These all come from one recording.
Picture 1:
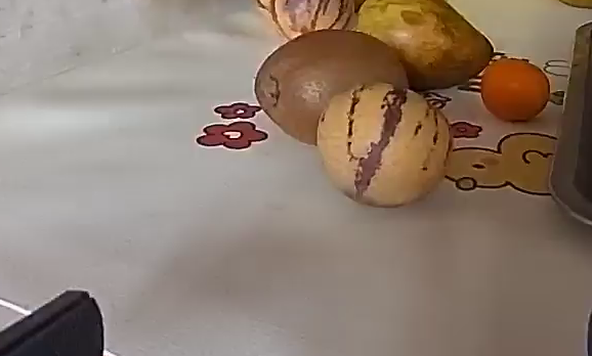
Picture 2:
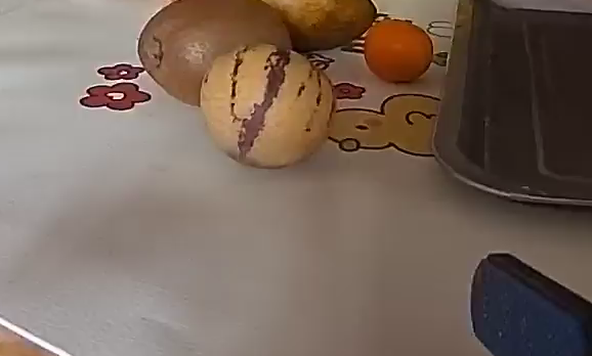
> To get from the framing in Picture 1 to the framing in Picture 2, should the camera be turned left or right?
right
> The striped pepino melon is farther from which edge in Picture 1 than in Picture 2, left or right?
left
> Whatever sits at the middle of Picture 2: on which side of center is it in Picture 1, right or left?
right
